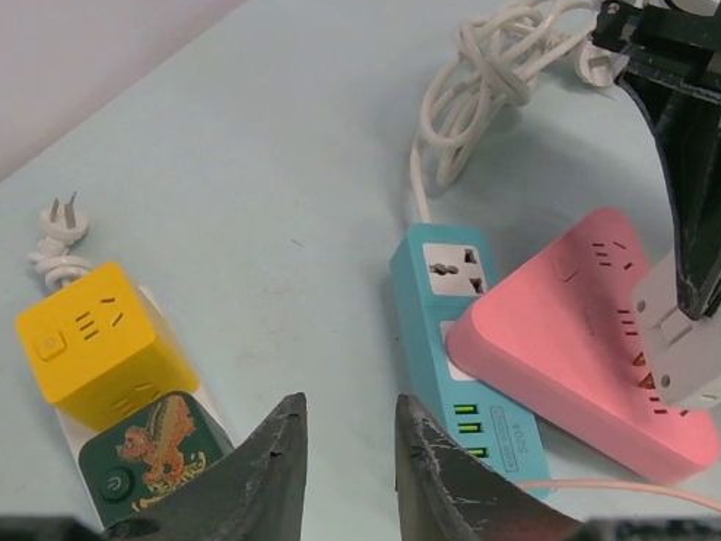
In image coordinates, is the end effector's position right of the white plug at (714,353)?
No.
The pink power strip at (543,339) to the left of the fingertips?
No.
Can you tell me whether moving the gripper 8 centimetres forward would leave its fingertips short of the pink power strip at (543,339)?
Yes.
